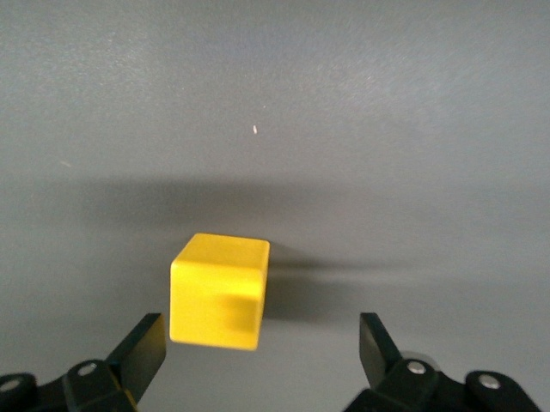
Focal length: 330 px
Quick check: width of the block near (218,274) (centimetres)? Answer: I'd estimate 4.8 cm.
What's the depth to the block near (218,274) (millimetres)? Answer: About 170 mm.
